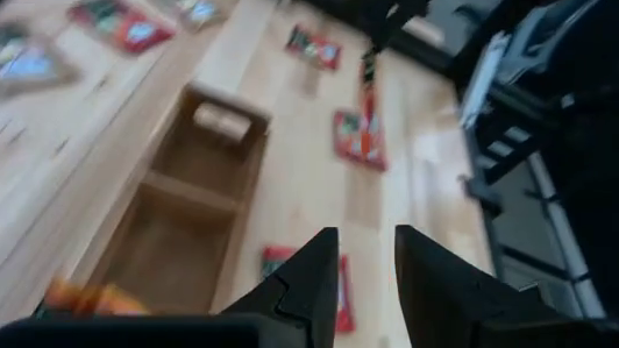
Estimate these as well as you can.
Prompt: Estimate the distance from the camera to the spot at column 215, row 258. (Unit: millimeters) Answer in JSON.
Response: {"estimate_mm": 274}

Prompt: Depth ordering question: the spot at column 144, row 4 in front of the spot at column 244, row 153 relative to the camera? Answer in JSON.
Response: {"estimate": false}

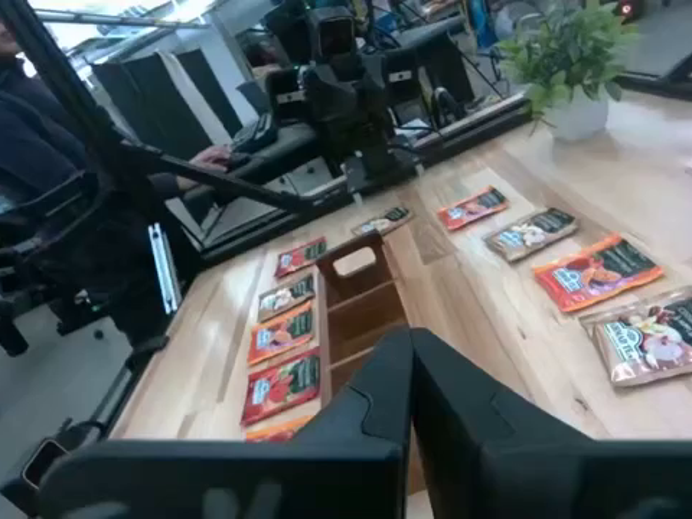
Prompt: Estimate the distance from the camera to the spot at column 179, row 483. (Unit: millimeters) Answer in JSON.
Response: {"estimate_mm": 37}

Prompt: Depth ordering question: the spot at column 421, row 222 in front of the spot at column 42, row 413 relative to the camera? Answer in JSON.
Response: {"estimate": true}

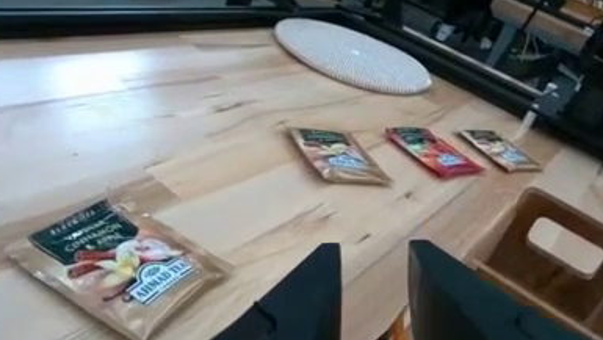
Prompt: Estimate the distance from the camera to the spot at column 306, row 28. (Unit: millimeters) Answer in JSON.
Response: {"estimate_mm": 639}

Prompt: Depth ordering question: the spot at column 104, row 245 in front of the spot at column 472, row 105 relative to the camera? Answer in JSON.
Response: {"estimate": true}

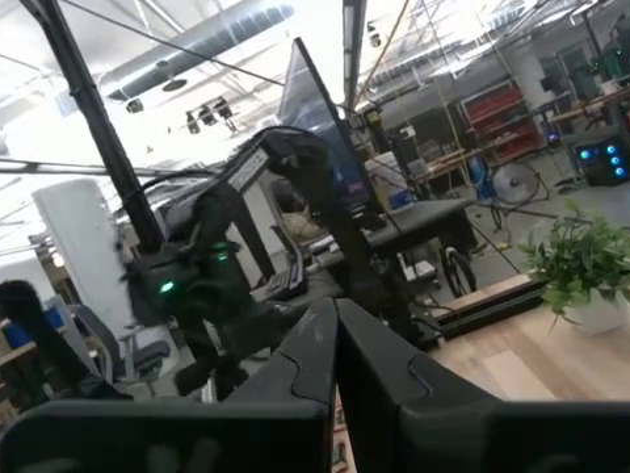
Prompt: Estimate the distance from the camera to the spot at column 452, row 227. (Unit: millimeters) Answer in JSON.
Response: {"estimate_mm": 1203}

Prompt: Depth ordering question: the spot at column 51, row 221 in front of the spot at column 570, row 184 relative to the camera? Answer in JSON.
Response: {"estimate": true}

